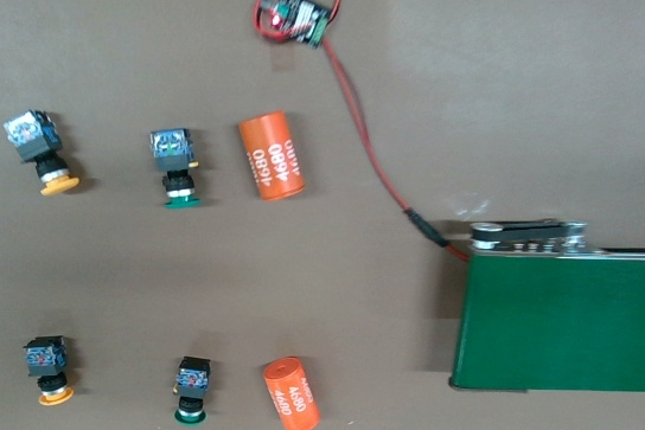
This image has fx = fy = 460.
- To pick up the orange cylinder at (267, 140), how wide is it across, in centimetres? Leave out the unit.
= 4.5
- Along its longest axis, how long is the orange cylinder at (267, 140), in centimetres? Leave out the unit.
= 7.8
